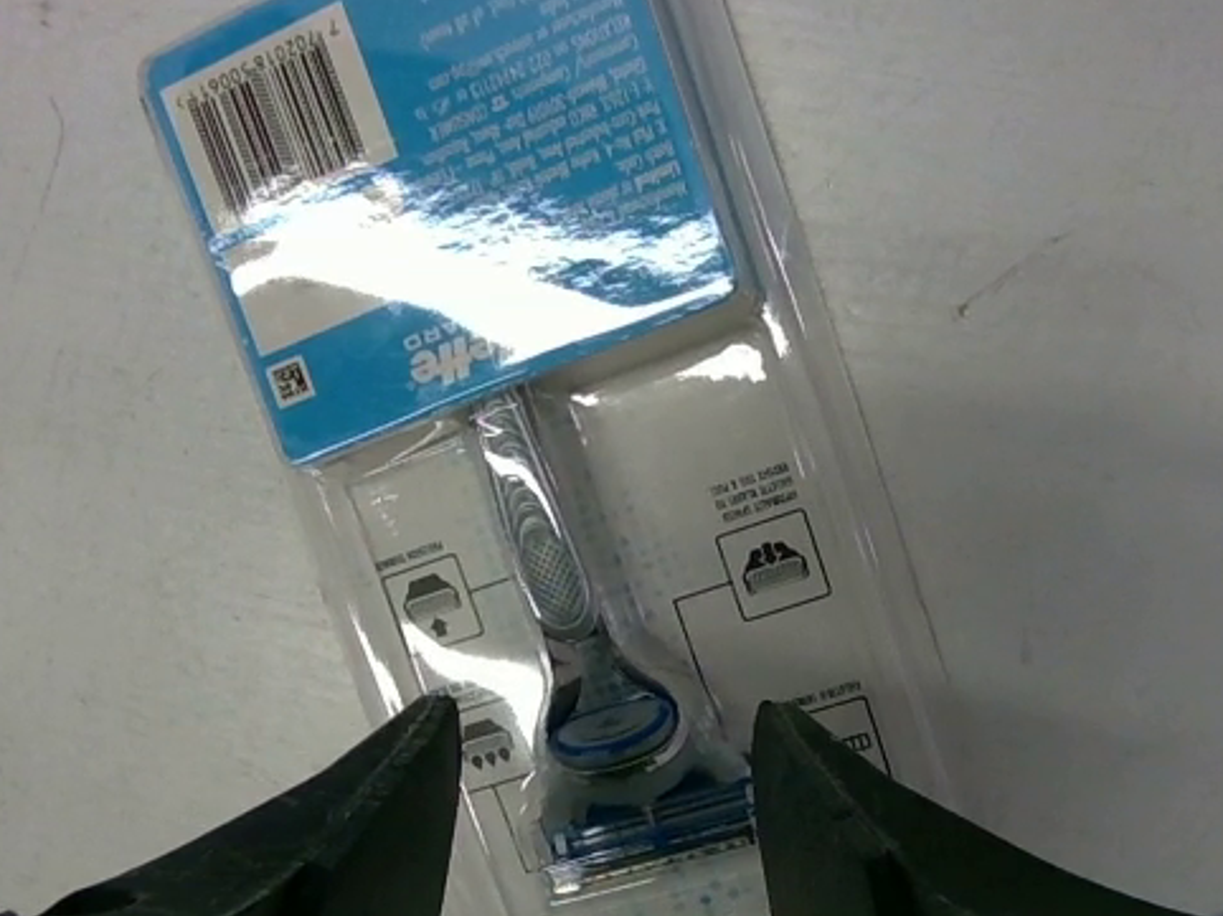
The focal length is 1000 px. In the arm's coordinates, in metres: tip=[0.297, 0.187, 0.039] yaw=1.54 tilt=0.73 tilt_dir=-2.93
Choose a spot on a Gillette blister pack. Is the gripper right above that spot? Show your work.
Gillette blister pack: pixel (496, 222)
Going straight down, the gripper lands at: (620, 661)
Offset right in the picture ≈ -0.018 m
Offset up in the picture ≈ 0.073 m
Picture right, in the arm's axes = (cos(yaw), sin(yaw)) = (cos(1.54), sin(1.54)) = (0.031, 1.000)
Picture up, in the arm's axes = (-sin(yaw), cos(yaw)) = (-1.000, 0.031)
Move = offset right × picture right + offset up × picture up = -0.018 × (0.031, 1.000) + 0.073 × (-1.000, 0.031) = (-0.074, -0.016) m
Target = tip + move = (0.297, 0.187) + (-0.074, -0.016) = (0.223, 0.171) m
Length of the move = √((-0.074)² + (-0.016)²) = 0.076 m
Lined up (within 0.02 m)? 0.076 ≥ 0.02, so no
